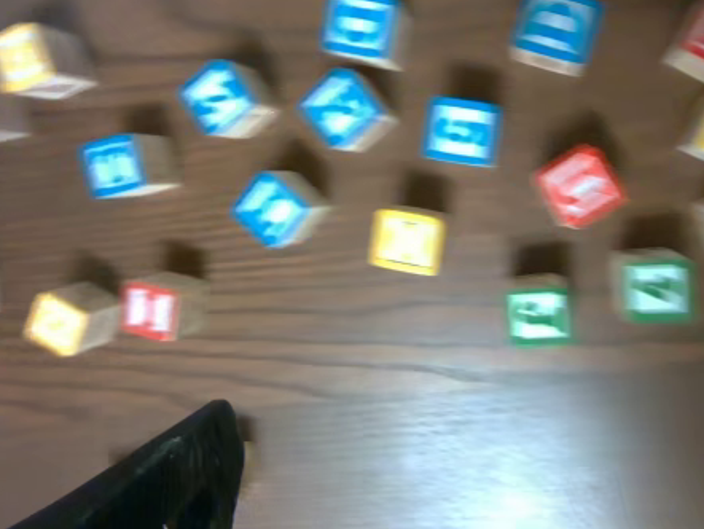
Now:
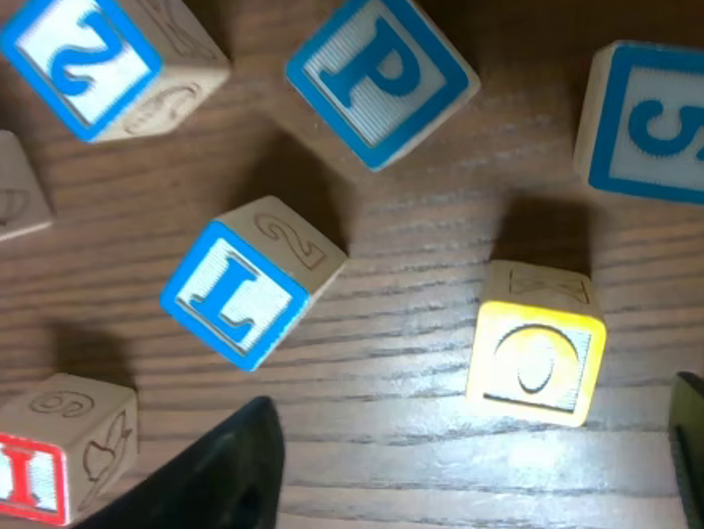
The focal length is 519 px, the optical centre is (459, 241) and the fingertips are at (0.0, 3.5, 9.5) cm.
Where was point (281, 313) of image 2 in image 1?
[297, 216]
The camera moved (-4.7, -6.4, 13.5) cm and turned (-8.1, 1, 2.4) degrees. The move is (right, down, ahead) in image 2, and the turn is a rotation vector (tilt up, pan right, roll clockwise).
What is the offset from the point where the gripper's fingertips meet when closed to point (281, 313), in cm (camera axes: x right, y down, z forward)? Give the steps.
Match in image 1: (297, 216)
Lens distortion: small
Without the rotation = (297, 216) rotated by (8.1, -1, -2.4) degrees = (282, 148)
Disparity in y = 148 − 313 = -165 px
Pixels from centre = 148 − 241 = -93 px
Depth = (focal length × move down − pixels from centre × move ahead) ÷ disparity = (519 × (-6.4) − (-93) × 13.5) ÷ (-165) = (-3321.6 − (-1255.5)) ÷ (-165) = -2066.1 ÷ (-165) = 12.5 cm
Right of the camera = (x − centre x) × depth ÷ focal length = (281 − 459) × 12.5 ÷ 519 = -4.3 cm
Down from the camera = (y − centre y) × depth ÷ focal length = (313 − 241) × 12.5 ÷ 519 = 1.7 cm
Offset = (right, down, depth) − fingertips = (-4.3, 1.7, 12.5) − (0.0, 3.5, 9.5) = (-4.3, -1.8, 3.0) cm
Between the fingers? no
